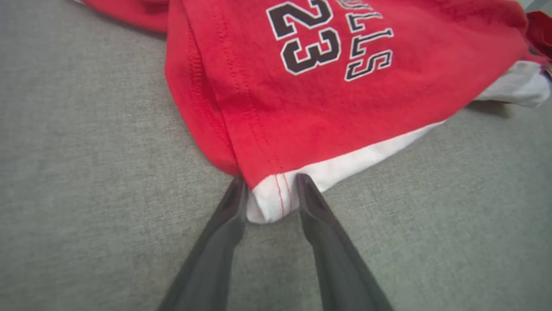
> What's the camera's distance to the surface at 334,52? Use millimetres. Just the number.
110
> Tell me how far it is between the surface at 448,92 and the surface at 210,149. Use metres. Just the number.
0.144
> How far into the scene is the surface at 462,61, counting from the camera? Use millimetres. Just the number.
130
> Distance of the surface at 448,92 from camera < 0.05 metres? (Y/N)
N
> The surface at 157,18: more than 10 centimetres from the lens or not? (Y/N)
Y
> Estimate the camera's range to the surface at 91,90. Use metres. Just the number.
0.104
